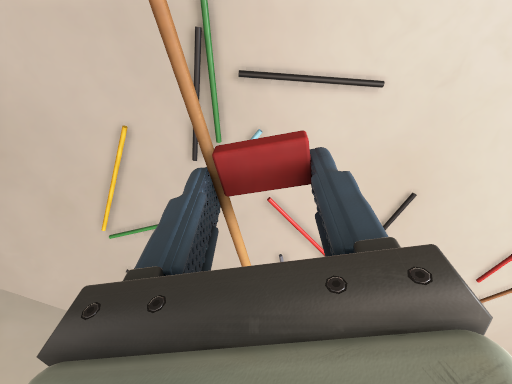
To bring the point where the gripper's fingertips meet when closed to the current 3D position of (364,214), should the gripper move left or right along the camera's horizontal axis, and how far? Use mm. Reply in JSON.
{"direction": "right", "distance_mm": 34}

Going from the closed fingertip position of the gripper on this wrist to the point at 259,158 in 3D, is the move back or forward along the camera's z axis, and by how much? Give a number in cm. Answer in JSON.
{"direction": "back", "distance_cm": 1.9}

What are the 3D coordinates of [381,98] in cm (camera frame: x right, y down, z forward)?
(15.4, -11.5, 32.0)

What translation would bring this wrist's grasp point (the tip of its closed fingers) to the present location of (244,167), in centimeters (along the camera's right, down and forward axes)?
(-0.9, -0.5, -1.6)

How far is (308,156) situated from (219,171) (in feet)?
0.154

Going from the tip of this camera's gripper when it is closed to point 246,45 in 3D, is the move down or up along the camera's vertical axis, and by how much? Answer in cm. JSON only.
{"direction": "up", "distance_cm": 15.6}

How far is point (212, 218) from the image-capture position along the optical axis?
0.141 metres

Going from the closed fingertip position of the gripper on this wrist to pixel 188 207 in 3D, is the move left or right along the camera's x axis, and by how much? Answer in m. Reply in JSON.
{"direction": "left", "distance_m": 0.034}

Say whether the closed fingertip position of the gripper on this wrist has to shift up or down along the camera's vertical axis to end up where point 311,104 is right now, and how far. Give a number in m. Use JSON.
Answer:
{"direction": "up", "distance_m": 0.101}

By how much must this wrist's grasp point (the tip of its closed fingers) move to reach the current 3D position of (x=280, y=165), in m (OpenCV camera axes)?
(0.009, -0.006, -0.018)

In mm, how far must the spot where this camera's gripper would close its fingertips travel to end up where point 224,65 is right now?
208

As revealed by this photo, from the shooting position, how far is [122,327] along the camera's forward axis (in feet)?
0.198

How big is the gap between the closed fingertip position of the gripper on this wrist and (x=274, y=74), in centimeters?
19.6

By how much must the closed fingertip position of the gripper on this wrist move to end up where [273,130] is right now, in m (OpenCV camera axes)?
(0.020, -0.074, 0.192)

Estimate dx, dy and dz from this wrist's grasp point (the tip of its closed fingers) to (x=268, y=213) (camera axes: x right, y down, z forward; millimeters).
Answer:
(17, 42, 268)

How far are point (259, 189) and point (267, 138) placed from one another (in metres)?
0.028

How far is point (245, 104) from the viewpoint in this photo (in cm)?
32.7

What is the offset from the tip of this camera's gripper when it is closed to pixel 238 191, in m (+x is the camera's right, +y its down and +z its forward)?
(-0.013, 0.007, -0.008)

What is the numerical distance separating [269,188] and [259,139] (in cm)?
2.7

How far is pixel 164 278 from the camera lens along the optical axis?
0.231 feet
